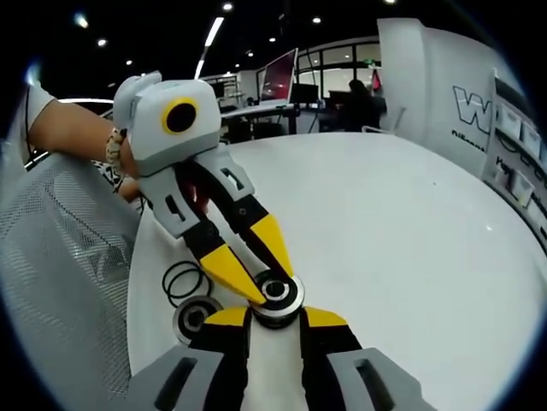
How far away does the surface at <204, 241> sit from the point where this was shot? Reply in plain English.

The depth is 10.9 cm.

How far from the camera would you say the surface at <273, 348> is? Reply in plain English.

Roughly 10.1 cm from the viewpoint.

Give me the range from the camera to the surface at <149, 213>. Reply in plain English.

24.1 cm, roughly.

